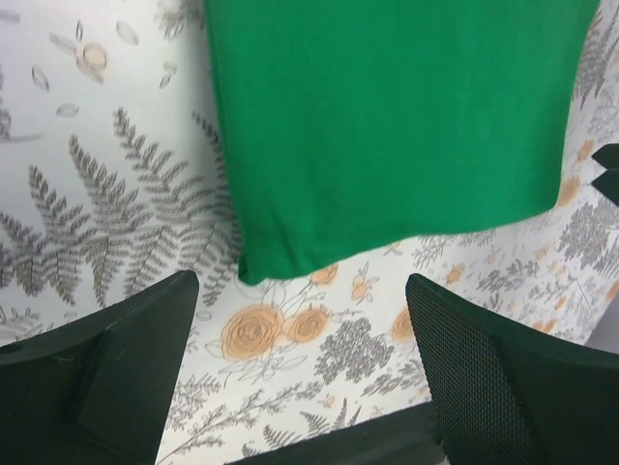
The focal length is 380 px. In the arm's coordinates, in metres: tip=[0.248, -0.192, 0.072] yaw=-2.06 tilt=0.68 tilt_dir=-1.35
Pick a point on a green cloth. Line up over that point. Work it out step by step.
Green cloth: pixel (383, 121)
Spot straight below the gripper: (257, 245)
Error right in the image ≈ 0.066 m
Error up in the image ≈ 0.051 m
Image right, in the arm's axes = (cos(yaw), sin(yaw)) = (cos(-2.06), sin(-2.06)) = (-0.470, -0.883)
Image up, in the arm's axes = (-sin(yaw), cos(yaw)) = (0.883, -0.470)
Move = error right × image right + error up × image up = 0.066 × (-0.470, -0.883) + 0.051 × (0.883, -0.470) = (0.014, -0.082) m
Goal = tip + move = (0.248, -0.192) + (0.014, -0.082) = (0.262, -0.274) m
Length of the move = √(0.014² + (-0.082)²) = 0.083 m
Lined up to begin with (within 0.02 m)? 0.083 ≥ 0.02, so no
